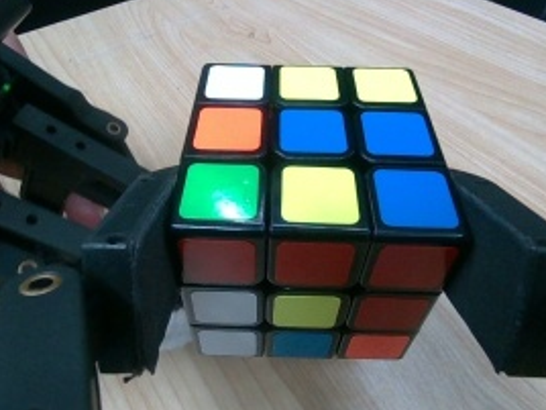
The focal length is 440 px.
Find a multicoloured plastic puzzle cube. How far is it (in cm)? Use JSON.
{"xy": [320, 227], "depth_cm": 7.7}
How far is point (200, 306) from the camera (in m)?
0.09
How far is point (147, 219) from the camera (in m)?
0.07
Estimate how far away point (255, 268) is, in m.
0.08
